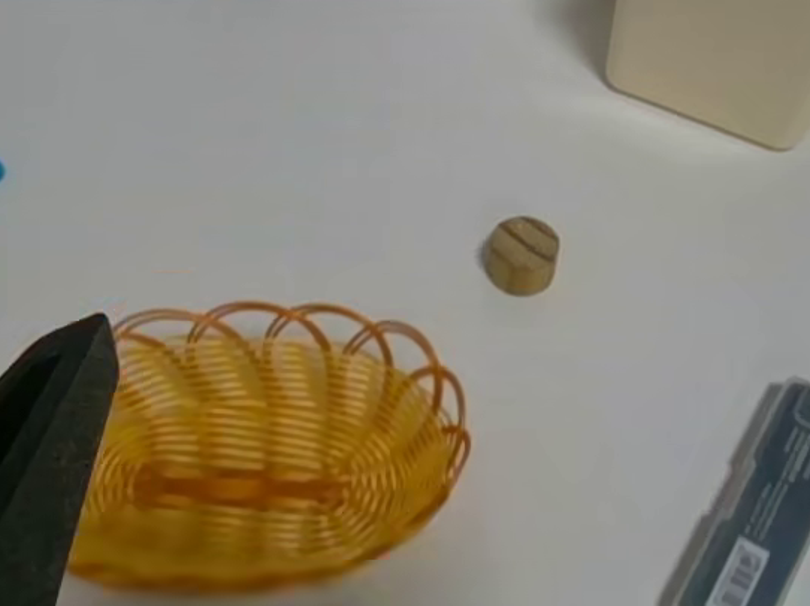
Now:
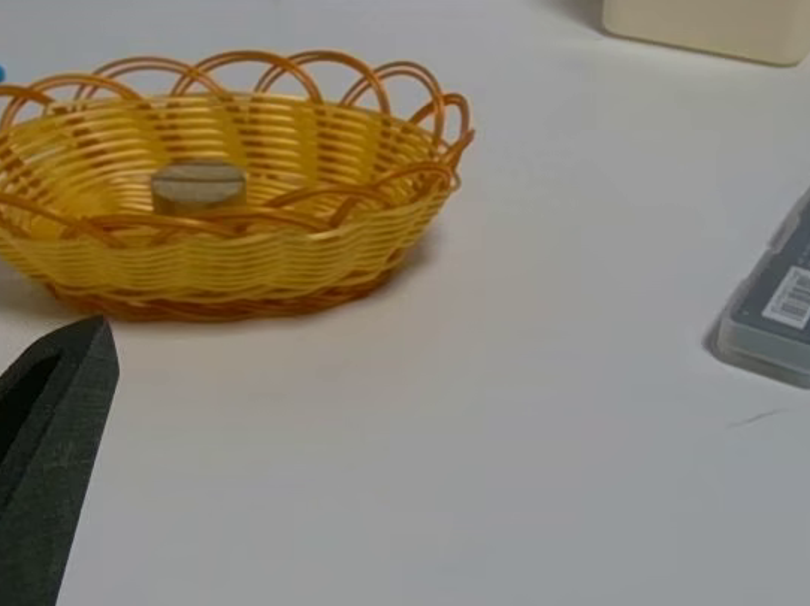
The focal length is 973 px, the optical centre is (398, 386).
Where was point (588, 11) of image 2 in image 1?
[593, 42]
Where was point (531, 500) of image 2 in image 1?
out of view
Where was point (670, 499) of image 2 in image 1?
out of view
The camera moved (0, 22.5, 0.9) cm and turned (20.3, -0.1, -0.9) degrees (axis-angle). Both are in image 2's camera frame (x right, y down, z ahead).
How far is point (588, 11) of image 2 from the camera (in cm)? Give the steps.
Match in image 1: (593, 42)
Lens distortion: small
Without the rotation = (593, 42) rotated by (-20.3, 0.1, 0.9) degrees = (586, 403)
Disparity in y = 403 - 11 = 392 px
Pixels from centre = 403 - 386 = 17 px
Depth = (focal length · move down - pixels from centre · move ahead) / disparity = (973 · 22.5 - 17 · 0.9) / 392 = (21892.5 - 15.3) / 392 = 21877.2 / 392 = 55.8 cm
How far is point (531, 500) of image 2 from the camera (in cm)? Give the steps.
Match in image 1: out of view, so can't triangulate
Depth by eye ≈ 26.1 cm
